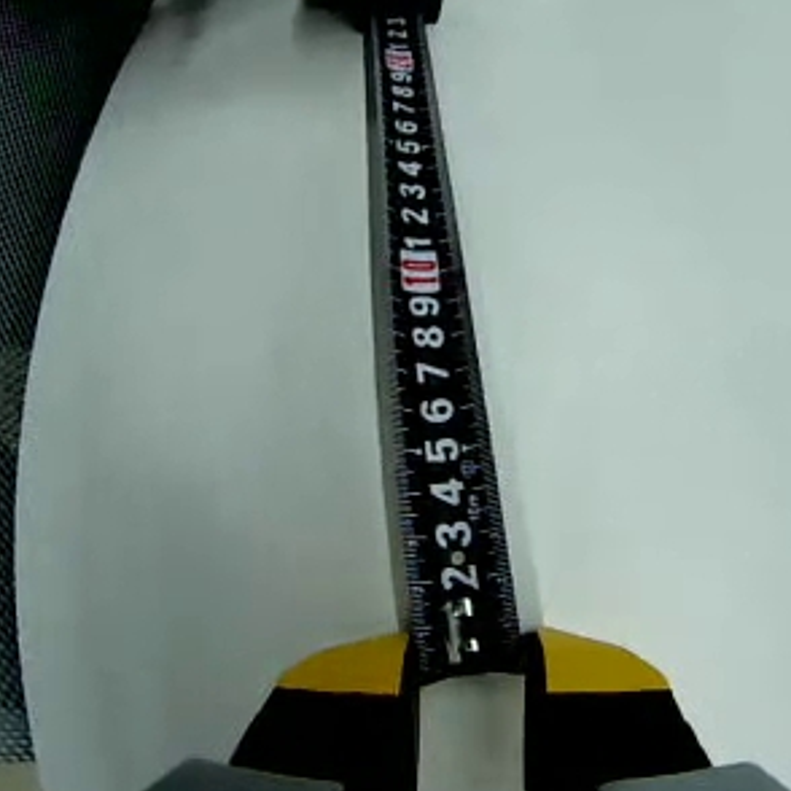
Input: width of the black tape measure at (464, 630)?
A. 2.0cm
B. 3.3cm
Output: A
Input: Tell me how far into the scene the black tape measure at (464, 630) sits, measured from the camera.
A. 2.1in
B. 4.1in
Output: B
